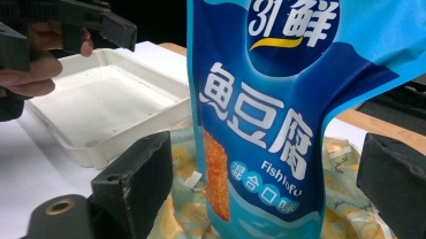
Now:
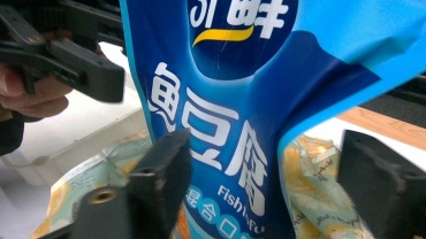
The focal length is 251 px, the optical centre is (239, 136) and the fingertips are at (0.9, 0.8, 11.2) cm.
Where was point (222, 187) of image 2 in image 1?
[266, 162]
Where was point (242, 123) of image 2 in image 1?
[286, 111]
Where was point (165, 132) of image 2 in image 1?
[215, 119]
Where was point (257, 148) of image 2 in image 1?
[302, 126]
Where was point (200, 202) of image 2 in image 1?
[245, 175]
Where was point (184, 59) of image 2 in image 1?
[241, 59]
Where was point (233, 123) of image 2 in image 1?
[278, 111]
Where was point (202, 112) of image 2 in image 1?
[254, 100]
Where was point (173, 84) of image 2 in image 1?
[226, 80]
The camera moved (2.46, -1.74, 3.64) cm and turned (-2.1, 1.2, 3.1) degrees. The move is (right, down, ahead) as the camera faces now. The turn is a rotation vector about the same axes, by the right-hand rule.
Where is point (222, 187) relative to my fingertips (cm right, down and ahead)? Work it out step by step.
Match in image 1: (266, 162)
Lens distortion: small
Corrected for the turn = (266, 162) rotated by (2.1, -1.2, -3.1) degrees = (262, 151)
Parallax in x = 262 - 222 = 40 px
Pixels from centre = 262 - 239 = 23 px
Depth = (focal length × move right - pixels from centre × move ahead) / parallax = (251 × 2.46 - 23 × 3.64) / 40 = (617.46 - 83.72) / 40 = 533.74 / 40 = 13.3 cm
Right of the camera = (x - centre x) × depth / focal length = (222 - 239) × 13.3 / 251 = -0.9 cm
Down from the camera = (y - centre y) × depth / focal length = (187 - 136) × 13.3 / 251 = 2.7 cm
Offset = (right, down, depth) - fingertips = (-0.9, 2.7, 13.3) - (0.9, 0.8, 11.2) = (-1.8, 1.9, 2.1) cm
Between the fingers? no
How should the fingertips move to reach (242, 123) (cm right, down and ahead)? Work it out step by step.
Match in image 1: (286, 111)
Lens distortion: small
Corrected for the turn = (286, 111) rotated by (2.1, -1.2, -3.1) degrees = (279, 99)
Parallax in x = 279 - 242 = 37 px
Pixels from centre = 279 - 239 = 40 px
Depth = (focal length × move right - pixels from centre × move ahead) / parallax = (251 × 2.46 - 40 × 3.64) / 37 = (617.46 - 145.6) / 37 = 471.86 / 37 = 12.8 cm
Right of the camera = (x - centre x) × depth / focal length = (242 - 239) × 12.8 / 251 = 0.2 cm
Down from the camera = (y - centre y) × depth / focal length = (123 - 136) × 12.8 / 251 = -0.7 cm
Offset = (right, down, depth) - fingertips = (0.2, -0.7, 12.8) - (0.9, 0.8, 11.2) = (-0.7, -1.5, 1.6) cm
Between the fingers? no
